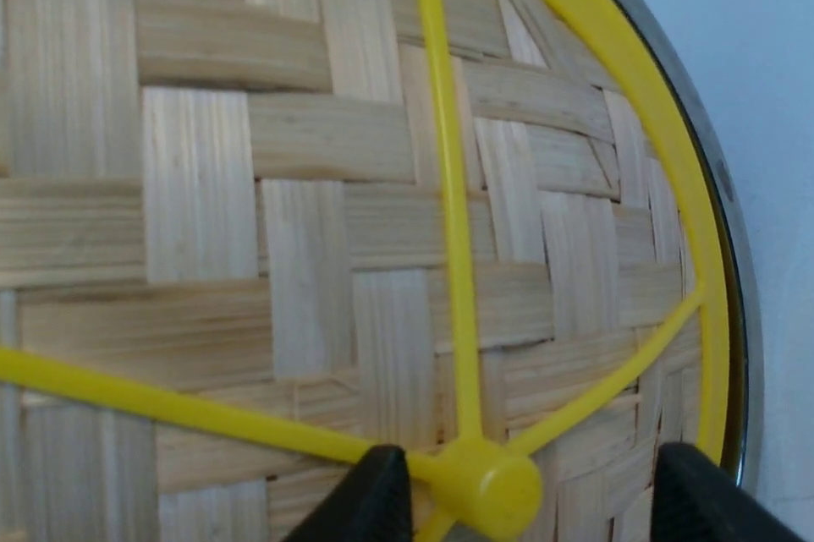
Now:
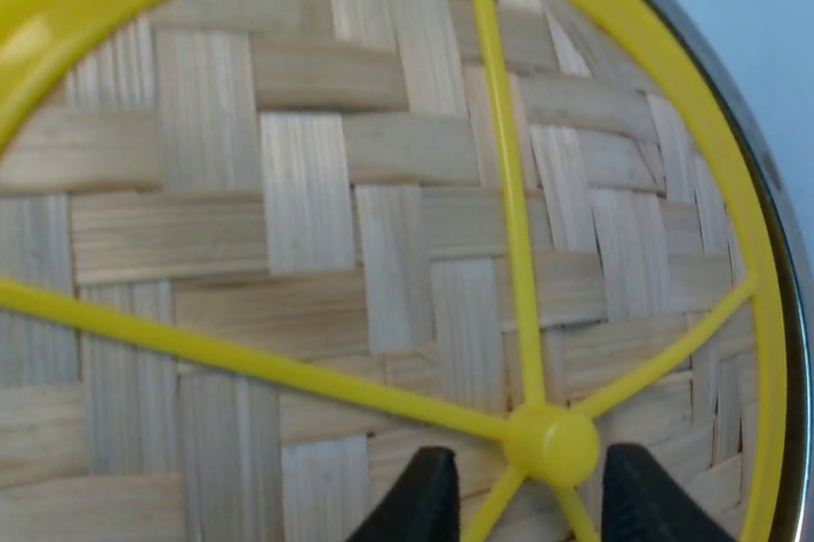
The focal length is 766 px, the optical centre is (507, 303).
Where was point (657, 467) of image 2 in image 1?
on the gripper
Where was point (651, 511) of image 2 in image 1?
on the gripper
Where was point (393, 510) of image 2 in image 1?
on the gripper
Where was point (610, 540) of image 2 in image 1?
on the gripper
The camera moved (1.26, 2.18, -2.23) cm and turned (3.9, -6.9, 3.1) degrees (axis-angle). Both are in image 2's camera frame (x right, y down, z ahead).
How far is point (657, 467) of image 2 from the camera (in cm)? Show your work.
Same point in image 1: it moves with the camera, so can't triangulate
Estimated depth ≈ 10.6 cm
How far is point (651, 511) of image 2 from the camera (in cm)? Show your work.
Same point in image 1: it moves with the camera, so can't triangulate
Estimated depth ≈ 9.3 cm
